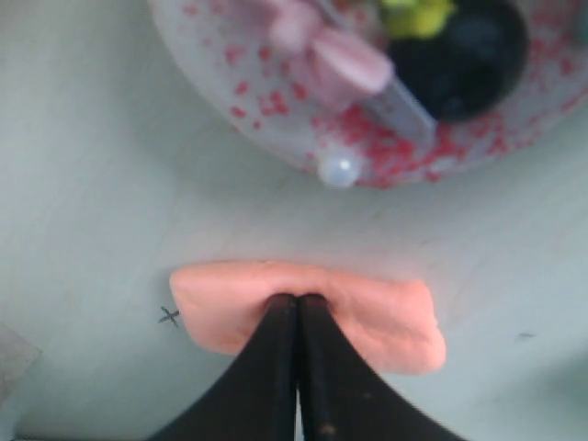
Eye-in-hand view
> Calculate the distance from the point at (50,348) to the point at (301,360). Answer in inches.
Looks like 3.9 inches.
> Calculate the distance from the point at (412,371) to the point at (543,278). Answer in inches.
Looks like 1.6 inches.
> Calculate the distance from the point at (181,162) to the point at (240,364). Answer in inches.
Looks like 1.9 inches.
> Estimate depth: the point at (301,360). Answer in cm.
Roughly 9.7 centimeters.
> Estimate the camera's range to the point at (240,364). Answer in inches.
Maybe 3.2 inches.
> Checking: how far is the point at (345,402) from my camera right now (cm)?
About 7.1 centimeters.
